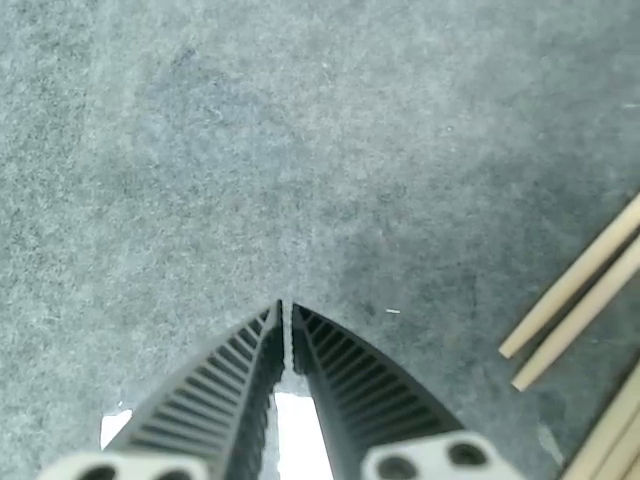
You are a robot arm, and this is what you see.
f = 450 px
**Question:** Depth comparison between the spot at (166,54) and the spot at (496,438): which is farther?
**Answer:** spot at (166,54)

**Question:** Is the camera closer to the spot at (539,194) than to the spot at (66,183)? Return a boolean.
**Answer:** true

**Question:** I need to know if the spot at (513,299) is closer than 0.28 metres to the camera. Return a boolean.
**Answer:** true

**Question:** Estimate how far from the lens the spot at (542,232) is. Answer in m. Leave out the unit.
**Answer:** 0.143

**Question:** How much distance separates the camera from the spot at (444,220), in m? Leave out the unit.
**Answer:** 0.151

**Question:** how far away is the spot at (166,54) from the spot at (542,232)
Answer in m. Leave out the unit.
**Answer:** 0.159

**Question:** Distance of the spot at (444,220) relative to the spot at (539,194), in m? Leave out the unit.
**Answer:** 0.030

